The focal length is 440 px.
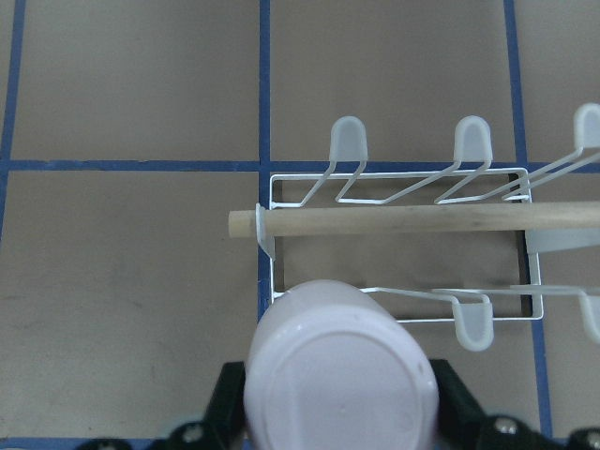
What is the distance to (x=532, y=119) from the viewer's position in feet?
1.314

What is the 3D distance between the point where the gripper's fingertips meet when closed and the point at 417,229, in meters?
0.089

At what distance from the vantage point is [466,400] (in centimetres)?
12.3

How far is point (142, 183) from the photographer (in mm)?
391

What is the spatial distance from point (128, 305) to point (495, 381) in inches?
12.57

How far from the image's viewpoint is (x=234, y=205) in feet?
1.275

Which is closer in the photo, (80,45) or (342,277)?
(342,277)

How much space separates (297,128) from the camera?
39.9cm

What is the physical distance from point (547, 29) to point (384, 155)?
202 millimetres

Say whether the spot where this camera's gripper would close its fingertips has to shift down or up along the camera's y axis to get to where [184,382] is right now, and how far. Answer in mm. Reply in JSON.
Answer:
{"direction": "down", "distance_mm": 75}

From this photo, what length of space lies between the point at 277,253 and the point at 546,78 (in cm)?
29.9

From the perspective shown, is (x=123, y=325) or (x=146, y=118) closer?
(x=123, y=325)

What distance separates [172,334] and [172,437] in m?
0.280

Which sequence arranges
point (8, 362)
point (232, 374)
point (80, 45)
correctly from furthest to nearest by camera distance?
point (80, 45), point (8, 362), point (232, 374)

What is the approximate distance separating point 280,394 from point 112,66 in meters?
0.382

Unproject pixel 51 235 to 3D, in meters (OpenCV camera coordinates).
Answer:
(-0.222, 0.009, 0.384)

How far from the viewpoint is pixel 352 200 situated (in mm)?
387

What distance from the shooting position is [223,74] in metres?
0.407

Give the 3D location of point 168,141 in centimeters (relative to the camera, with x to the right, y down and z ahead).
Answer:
(-12.2, -7.6, 39.7)

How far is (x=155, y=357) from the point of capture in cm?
37.0

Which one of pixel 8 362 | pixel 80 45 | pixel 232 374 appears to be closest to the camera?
pixel 232 374

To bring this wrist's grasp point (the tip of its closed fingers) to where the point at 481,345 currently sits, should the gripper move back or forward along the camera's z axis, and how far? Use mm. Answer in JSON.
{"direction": "forward", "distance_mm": 60}

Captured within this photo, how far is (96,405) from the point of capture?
36.4cm

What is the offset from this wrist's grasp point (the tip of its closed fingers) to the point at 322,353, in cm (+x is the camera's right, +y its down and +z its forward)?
(-0.5, -1.8, -2.7)

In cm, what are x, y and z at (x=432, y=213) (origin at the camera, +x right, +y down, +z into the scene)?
(6.4, -0.6, 21.2)

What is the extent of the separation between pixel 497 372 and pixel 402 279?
110mm

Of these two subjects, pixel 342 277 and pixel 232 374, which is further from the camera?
pixel 342 277
